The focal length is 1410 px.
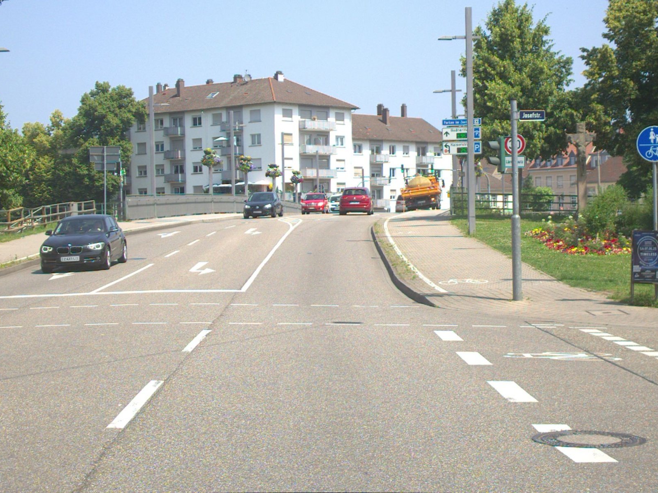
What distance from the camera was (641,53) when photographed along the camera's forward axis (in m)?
57.3

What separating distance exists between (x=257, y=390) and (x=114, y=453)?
357 centimetres

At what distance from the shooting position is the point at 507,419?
1116 cm

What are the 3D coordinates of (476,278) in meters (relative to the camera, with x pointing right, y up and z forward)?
(3.15, -0.67, 30.22)

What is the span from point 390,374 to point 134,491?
21.2 feet

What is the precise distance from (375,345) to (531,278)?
12527mm

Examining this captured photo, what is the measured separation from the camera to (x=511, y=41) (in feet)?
192

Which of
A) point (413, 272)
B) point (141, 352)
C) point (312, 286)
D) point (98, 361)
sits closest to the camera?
point (98, 361)

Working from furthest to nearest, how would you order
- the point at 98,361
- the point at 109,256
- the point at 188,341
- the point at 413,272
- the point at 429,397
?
1. the point at 109,256
2. the point at 413,272
3. the point at 188,341
4. the point at 98,361
5. the point at 429,397

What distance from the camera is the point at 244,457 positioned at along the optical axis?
30.5 ft

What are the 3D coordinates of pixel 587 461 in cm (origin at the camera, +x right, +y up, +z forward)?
(169, -140, 921)

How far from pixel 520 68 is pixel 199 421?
48604mm

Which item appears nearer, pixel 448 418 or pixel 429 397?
pixel 448 418

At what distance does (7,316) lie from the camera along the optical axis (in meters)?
23.5

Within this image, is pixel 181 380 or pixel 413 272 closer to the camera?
pixel 181 380

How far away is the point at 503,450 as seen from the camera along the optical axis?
385 inches

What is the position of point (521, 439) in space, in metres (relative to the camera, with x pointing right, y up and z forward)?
(1.39, -1.38, 10.17)

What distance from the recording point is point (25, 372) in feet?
48.5

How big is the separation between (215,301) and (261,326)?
5.38 metres

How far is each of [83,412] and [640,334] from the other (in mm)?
10609

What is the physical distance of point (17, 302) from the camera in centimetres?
2692

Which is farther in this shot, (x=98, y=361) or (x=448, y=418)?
(x=98, y=361)

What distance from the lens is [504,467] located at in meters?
8.93
